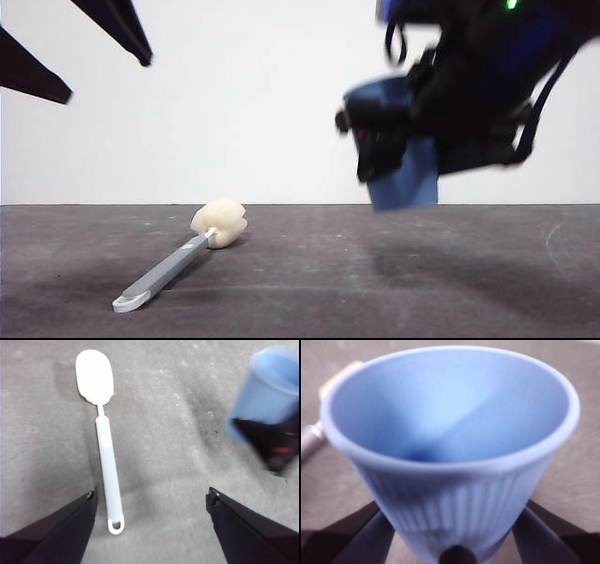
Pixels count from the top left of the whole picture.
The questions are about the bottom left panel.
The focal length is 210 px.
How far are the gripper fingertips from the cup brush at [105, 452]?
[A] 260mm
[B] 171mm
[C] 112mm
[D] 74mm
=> B
